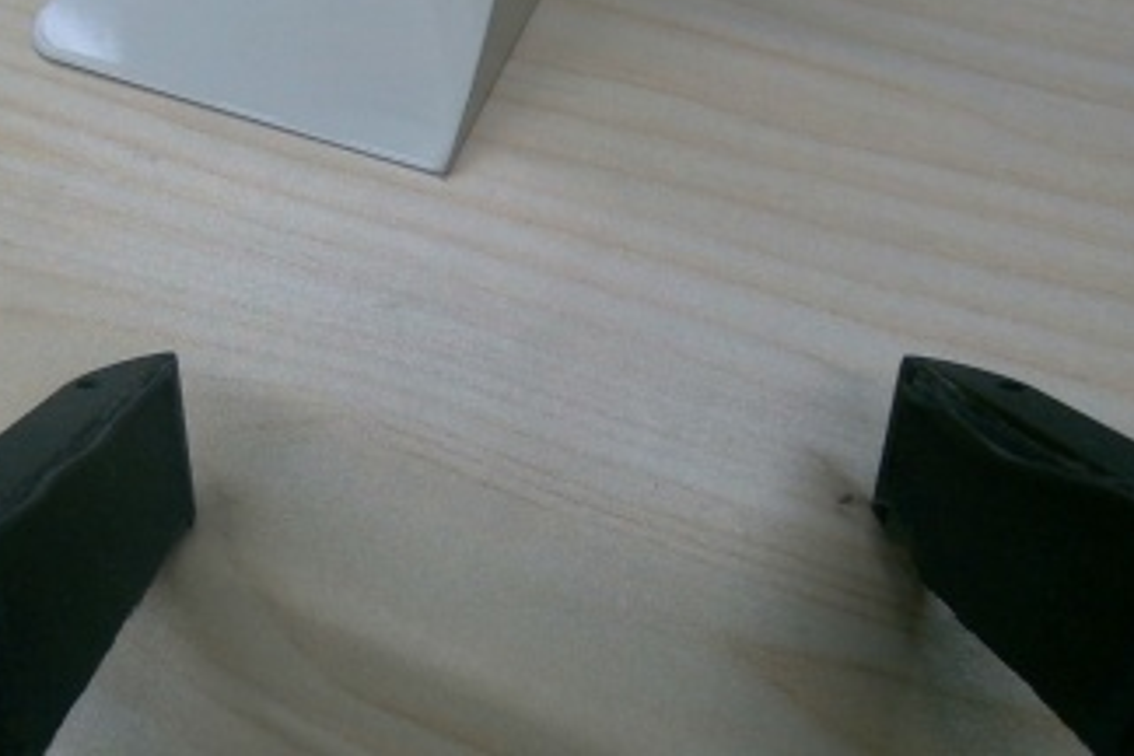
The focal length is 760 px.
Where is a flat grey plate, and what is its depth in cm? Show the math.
Location: (302, 22)
Endpoints: (36, 45), (516, 45)
Size in pixels = 516 − 36 = 480 px
Physical size ≈ 8.9 cm
Depth = focal length × physical size ÷ size in pixels = 760 × 8.9 ÷ 480 = 14.1 cm
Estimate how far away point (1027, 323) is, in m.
0.115
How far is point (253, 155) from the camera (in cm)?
12.9
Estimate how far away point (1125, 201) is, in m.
0.125
